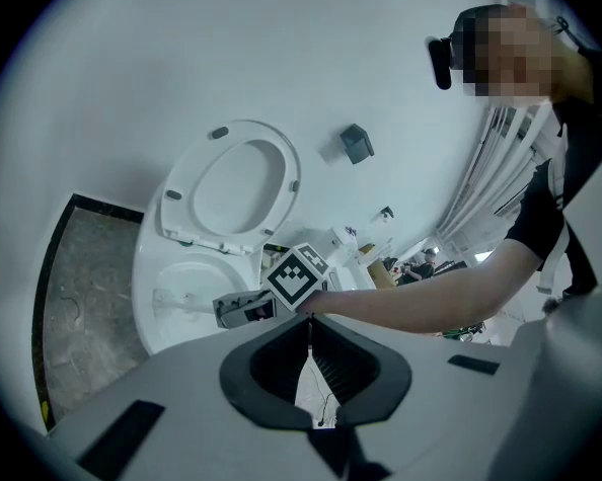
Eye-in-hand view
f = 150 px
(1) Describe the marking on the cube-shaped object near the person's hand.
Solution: It has a blocky black-and-white square pattern, like a fiducial marker.
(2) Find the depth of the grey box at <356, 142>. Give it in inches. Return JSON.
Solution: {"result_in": 25.6}
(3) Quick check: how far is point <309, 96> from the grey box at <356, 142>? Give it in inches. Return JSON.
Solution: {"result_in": 12.2}
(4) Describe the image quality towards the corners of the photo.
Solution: The corners fade to black, with the strong curved distortion of a wide-angle lens.
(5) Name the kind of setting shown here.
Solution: A bathroom-like area with a toilet
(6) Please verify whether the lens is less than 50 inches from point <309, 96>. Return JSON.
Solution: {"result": true}
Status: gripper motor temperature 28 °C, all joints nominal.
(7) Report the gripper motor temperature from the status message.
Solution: 28 °C
